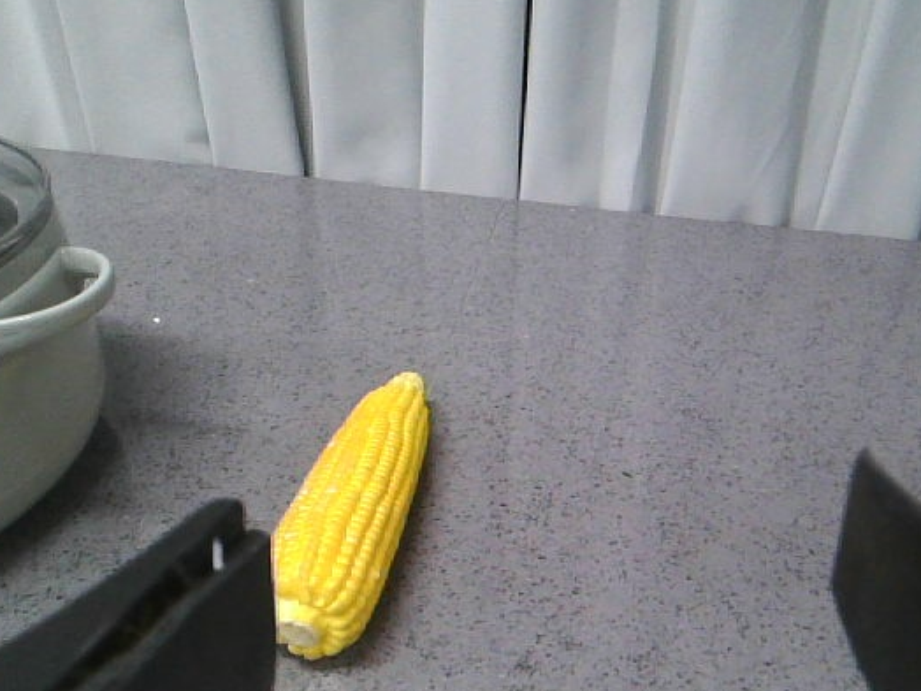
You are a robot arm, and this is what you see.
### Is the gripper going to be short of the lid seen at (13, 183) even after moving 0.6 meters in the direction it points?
No

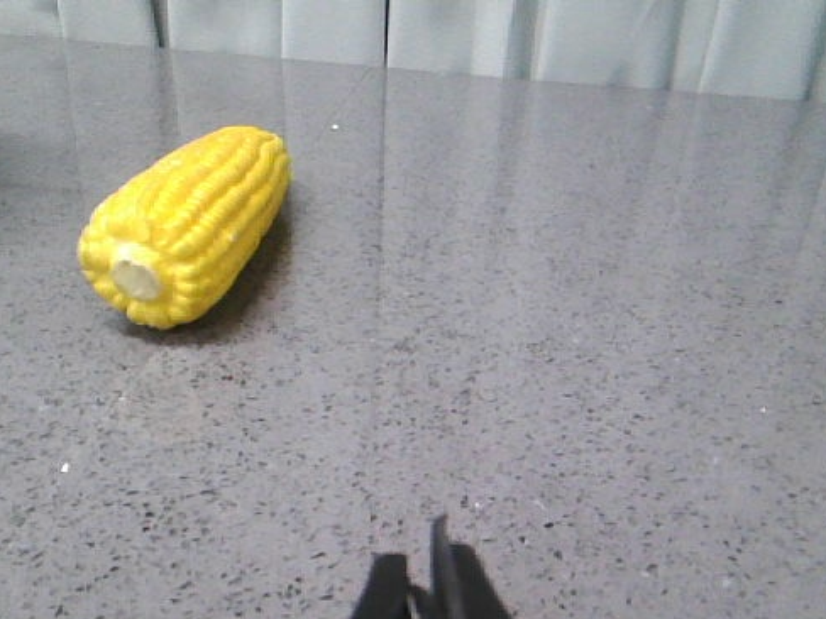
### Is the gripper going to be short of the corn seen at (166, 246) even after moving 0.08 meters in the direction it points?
Yes

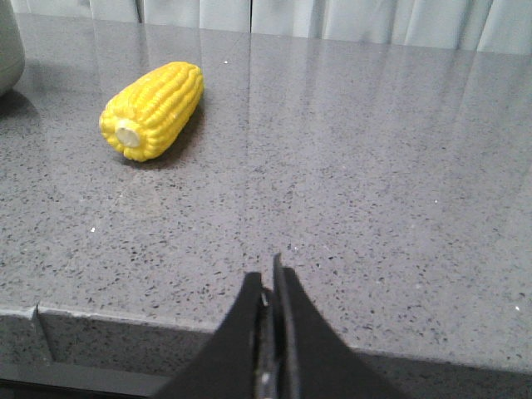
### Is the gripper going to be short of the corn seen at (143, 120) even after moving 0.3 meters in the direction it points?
No

